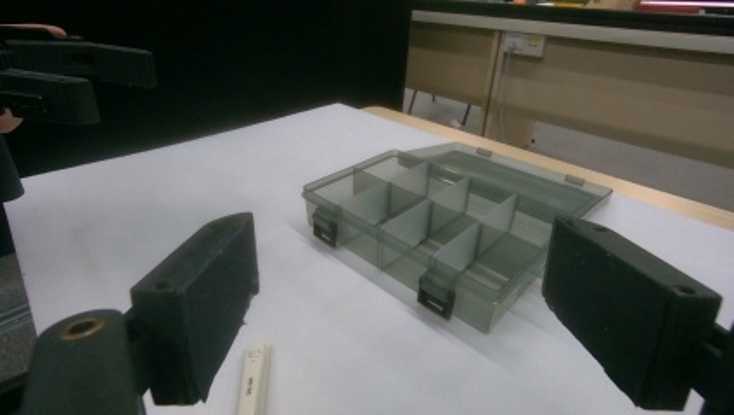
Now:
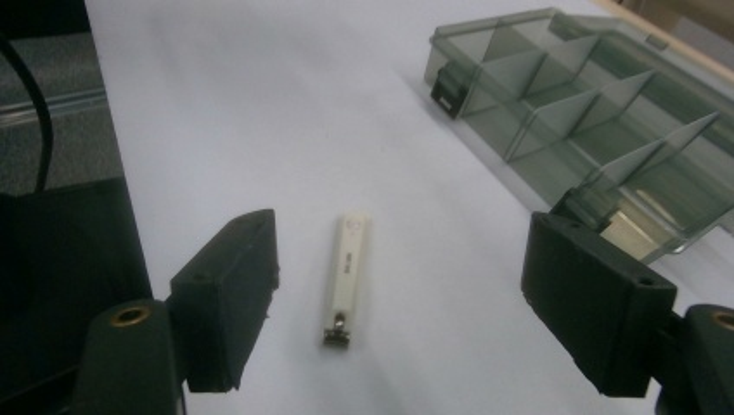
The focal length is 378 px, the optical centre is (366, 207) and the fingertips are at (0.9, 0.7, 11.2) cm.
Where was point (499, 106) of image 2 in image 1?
[361, 231]
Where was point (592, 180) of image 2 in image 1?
[432, 266]
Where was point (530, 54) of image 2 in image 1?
[377, 187]
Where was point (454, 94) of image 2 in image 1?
[328, 229]
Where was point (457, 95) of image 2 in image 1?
[331, 230]
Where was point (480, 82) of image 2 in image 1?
[343, 217]
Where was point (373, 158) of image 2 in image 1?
[270, 295]
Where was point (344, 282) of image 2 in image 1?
[246, 403]
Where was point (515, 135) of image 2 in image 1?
[377, 250]
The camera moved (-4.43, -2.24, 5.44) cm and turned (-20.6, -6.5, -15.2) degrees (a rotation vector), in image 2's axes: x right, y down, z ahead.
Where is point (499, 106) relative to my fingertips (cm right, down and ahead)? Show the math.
Same point in image 1: (361, 231)
Lens distortion: small
With the camera's turn undone = (361, 231) rotated by (20.6, 6.5, 15.2) degrees = (417, 97)
Parallax in x = 417 - 499 = -82 px
Pixels from centre = 417 - 366 = 51 px
Depth = (focal length * move right - pixels from centre * move ahead) / parallax = (378 * (-4.43) - 51 * 5.44) / (-82) = (-1674.54 - 277.44) / (-82) = -1951.98 / (-82) = 23.8 cm
Right of the camera = (x - centre x) * depth / focal length = (499 - 366) * 23.8 / 378 = 8.4 cm
Down from the camera = (y - centre y) * depth / focal length = (106 - 207) * 23.8 / 378 = -6.4 cm
Offset = (right, down, depth) - fingertips = (8.4, -6.4, 23.8) - (0.9, 0.7, 11.2) = (7.5, -7.1, 12.6) cm
Between the fingers? no
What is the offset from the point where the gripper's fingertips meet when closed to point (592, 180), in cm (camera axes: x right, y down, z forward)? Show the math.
Same point in image 1: (432, 266)
Lens distortion: small
With the camera's turn undone = (432, 266) rotated by (20.6, 6.5, 15.2) degrees = (477, 152)
Parallax in x = 477 - 592 = -115 px
Pixels from centre = 477 - 366 = 111 px
Depth = (focal length * move right - pixels from centre * move ahead) / parallax = (378 * (-4.43) - 111 * 5.44) / (-115) = (-1674.54 - 603.84) / (-115) = -2278.38 / (-115) = 19.8 cm
Right of the camera = (x - centre x) * depth / focal length = (592 - 366) * 19.8 / 378 = 11.8 cm
Down from the camera = (y - centre y) * depth / focal length = (180 - 207) * 19.8 / 378 = -1.4 cm
Offset = (right, down, depth) - fingertips = (11.8, -1.4, 19.8) - (0.9, 0.7, 11.2) = (10.9, -2.1, 8.6) cm
Between the fingers? no
